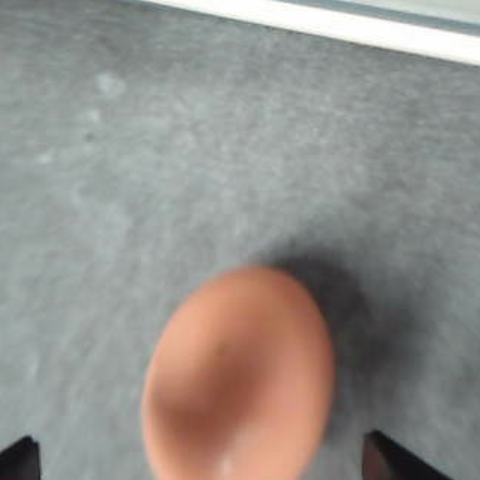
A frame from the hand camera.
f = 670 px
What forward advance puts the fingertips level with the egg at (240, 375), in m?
0.023
